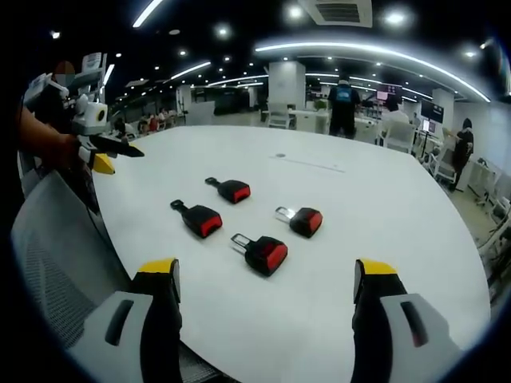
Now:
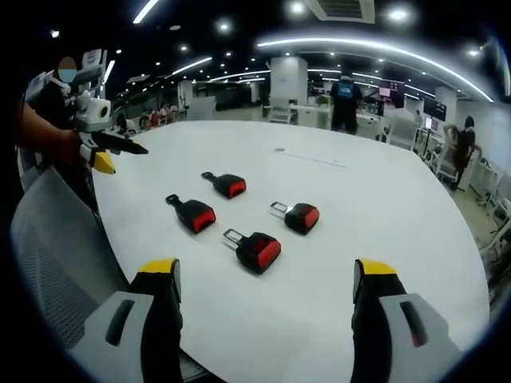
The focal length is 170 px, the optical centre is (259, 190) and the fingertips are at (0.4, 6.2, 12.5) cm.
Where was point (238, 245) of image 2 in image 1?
[246, 249]
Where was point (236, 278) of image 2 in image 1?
[244, 281]
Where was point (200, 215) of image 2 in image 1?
[206, 220]
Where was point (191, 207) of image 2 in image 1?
[197, 212]
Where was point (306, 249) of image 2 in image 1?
[310, 252]
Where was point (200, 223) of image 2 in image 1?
[207, 227]
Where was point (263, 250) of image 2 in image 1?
[272, 253]
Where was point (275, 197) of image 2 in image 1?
[278, 202]
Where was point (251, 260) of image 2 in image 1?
[259, 263]
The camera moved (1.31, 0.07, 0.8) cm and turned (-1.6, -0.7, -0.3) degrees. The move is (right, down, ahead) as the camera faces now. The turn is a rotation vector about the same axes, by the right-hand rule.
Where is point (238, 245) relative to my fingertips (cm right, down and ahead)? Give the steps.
Same point in image 1: (246, 249)
Lens distortion: small
Corrected for the turn = (246, 249) rotated by (1.6, 0.7, 0.3) degrees = (248, 244)
Disparity in x = 248 - 238 = 10 px
Pixels from centre = 248 - 259 = -11 px
Depth = (focal length · move right - pixels from centre · move ahead) / disparity = (170 · 1.31 - (-11) · 0.8) / 10 = (222.7 - (-8.8)) / 10 = 231.5 / 10 = 23.1 cm
Right of the camera ≈ -3.1 cm
Down from the camera ≈ 7.8 cm
From the fingertips = (right, down, depth) - fingertips = (-3.1, 7.8, 23.1) - (0.4, 6.2, 12.5) = (-3.5, 1.6, 10.6) cm
Is that point where the fingertips would close? no
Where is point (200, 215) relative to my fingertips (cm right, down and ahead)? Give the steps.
Same point in image 1: (206, 220)
Lens distortion: small
Corrected for the turn = (206, 220) rotated by (1.6, 0.7, 0.3) degrees = (208, 215)
Disparity in x = 208 - 200 = 8 px, too small to triangulate
Depth ≈ 27.2 cm
Right of the camera ≈ -10.1 cm
Down from the camera ≈ 4.1 cm
From the fingertips = (right, down, depth) - fingertips = (-10.1, 4.1, 27.2) - (0.4, 6.2, 12.5) = (-10.5, -2.1, 14.7) cm
Is that point where the fingertips would close? no
